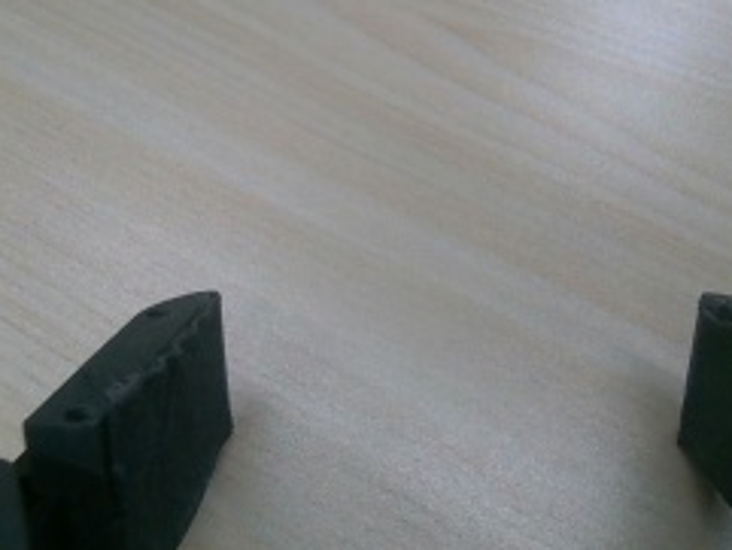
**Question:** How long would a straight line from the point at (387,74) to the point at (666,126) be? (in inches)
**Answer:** 2.4

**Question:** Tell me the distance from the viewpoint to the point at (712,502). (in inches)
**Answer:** 3.8

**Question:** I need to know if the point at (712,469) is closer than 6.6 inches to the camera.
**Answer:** Yep.

